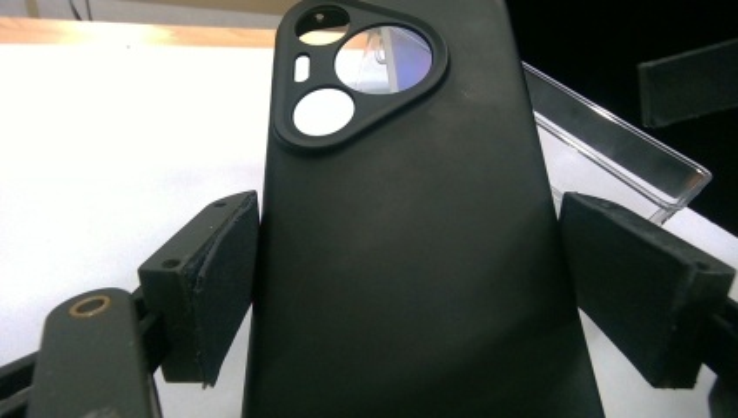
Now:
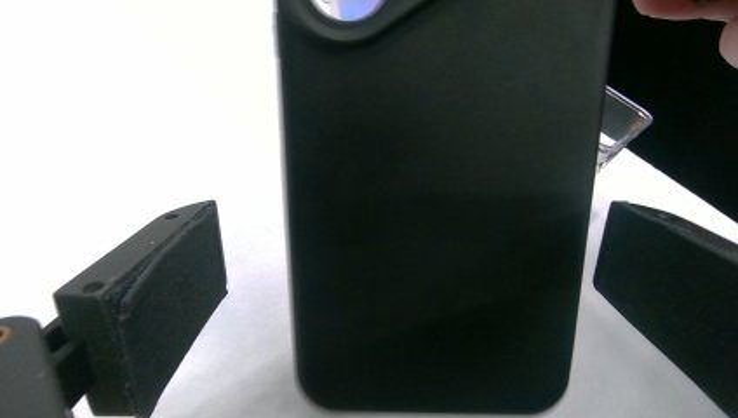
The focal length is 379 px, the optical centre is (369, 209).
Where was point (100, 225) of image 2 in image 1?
hidden
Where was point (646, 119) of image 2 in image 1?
[705, 176]
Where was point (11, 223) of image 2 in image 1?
[123, 266]
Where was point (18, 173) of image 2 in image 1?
[126, 219]
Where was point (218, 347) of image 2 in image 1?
hidden
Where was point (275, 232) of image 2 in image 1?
hidden
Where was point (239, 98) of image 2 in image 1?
hidden
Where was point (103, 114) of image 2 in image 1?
[192, 165]
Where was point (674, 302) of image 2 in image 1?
on the gripper
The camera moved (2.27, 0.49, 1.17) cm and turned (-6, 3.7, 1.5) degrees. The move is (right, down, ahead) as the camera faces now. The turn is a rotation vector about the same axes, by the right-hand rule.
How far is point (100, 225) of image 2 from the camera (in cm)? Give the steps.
Same point in image 1: hidden, so can't triangulate
Estimated depth ~ 15.7 cm
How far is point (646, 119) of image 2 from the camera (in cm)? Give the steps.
Same point in image 1: (705, 176)
Lens distortion: small
Without the rotation = (705, 176) rotated by (6, -3.7, -1.5) degrees = (667, 130)
Disparity in x = 667 - 646 = 21 px
Pixels from centre = 667 - 369 = 298 px
Depth = (focal length * move right - pixels from centre * move ahead) / disparity = (379 * 2.27 - 298 * 1.17) / 21 = (860.33 - 348.66) / 21 = 511.67 / 21 = 24.4 cm
